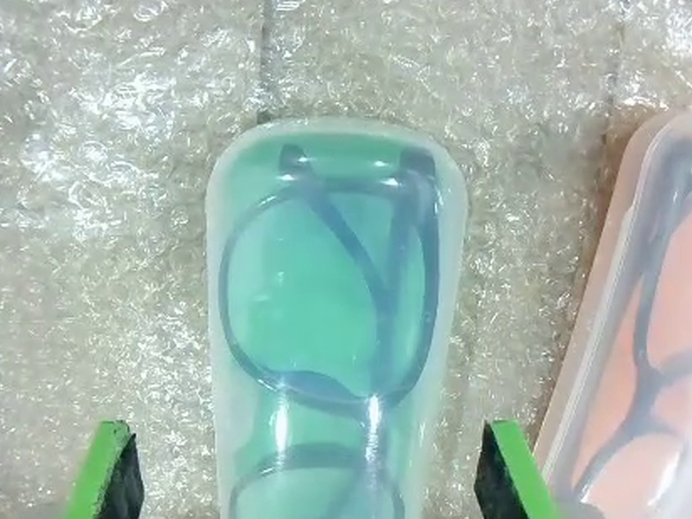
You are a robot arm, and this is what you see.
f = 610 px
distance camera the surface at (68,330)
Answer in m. About 0.170 m from the camera.
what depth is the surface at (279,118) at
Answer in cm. Looks like 15.0 cm.
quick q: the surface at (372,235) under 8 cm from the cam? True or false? false
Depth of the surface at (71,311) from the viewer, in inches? Looks like 6.6 in.
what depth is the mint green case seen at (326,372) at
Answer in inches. The depth is 5.8 in.
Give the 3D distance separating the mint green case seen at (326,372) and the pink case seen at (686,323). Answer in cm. Straight line: 10.0 cm.
